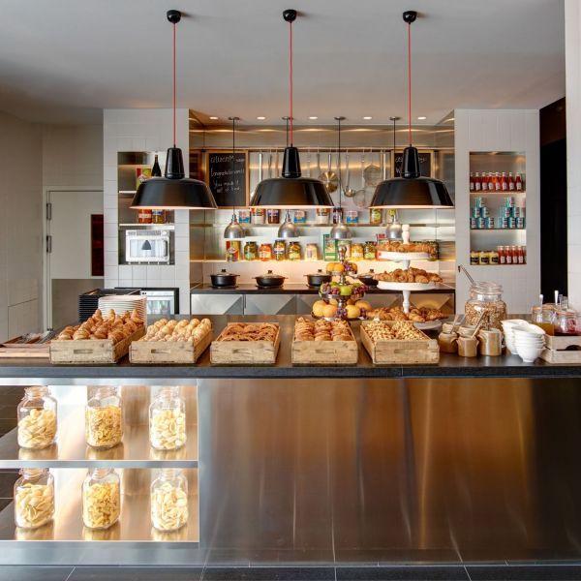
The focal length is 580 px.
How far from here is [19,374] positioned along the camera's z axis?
2418mm

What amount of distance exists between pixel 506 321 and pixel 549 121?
13.4ft

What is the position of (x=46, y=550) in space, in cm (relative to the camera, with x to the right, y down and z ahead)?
(-105, 112, 251)

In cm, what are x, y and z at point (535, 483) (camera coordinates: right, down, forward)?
(105, 83, 250)

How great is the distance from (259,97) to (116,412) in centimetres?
384

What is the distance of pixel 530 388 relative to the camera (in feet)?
8.02

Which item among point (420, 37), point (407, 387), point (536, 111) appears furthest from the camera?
point (536, 111)

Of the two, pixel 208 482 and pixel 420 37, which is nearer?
pixel 208 482

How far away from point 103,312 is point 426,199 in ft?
6.39

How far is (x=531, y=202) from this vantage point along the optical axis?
621 centimetres

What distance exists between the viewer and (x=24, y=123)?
6855 mm

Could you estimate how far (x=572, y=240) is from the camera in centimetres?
317

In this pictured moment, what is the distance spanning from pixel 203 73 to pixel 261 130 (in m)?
2.06

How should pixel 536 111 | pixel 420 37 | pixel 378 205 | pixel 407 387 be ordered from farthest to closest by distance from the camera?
pixel 536 111
pixel 420 37
pixel 378 205
pixel 407 387

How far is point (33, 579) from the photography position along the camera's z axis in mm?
2428

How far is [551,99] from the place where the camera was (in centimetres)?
571

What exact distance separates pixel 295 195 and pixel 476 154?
4.13m

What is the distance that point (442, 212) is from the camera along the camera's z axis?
6.60 m

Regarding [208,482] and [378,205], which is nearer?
[208,482]

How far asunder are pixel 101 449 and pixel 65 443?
0.21m

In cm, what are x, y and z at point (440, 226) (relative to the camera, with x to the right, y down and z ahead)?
(172, -74, 671)

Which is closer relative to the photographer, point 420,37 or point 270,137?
point 420,37

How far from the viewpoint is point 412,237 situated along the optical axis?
696 cm
